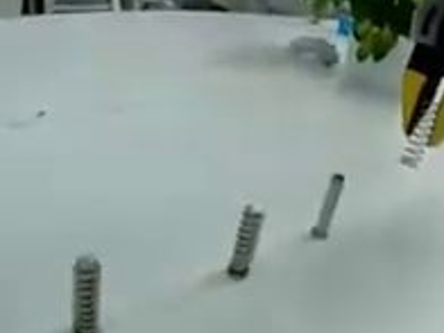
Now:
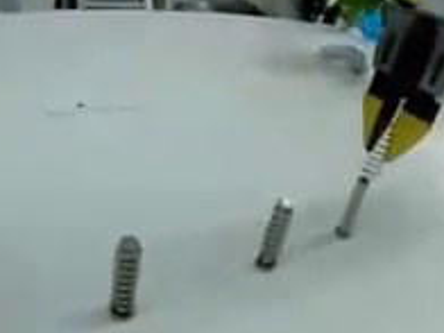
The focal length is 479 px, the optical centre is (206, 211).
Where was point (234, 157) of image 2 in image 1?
[203, 160]
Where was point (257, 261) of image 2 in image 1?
[228, 270]
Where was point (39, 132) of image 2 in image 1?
[1, 144]
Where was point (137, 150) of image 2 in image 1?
[102, 158]
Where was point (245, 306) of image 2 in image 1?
[216, 318]
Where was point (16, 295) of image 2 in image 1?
out of view
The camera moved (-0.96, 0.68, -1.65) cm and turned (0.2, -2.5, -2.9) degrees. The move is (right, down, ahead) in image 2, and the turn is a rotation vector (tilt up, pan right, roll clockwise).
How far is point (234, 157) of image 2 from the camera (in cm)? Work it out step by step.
Same point in image 1: (203, 160)
Lens distortion: small
With the camera's turn undone = (203, 160) rotated by (-0.2, 2.5, 2.9) degrees = (226, 162)
Parallax in x = 226 - 234 = -8 px, too small to triangulate
Estimated depth ~ 52.6 cm
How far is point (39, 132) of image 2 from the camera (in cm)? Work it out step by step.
Same point in image 1: (1, 144)
Lens distortion: too large to triangulate
Estimated depth ~ 49.6 cm
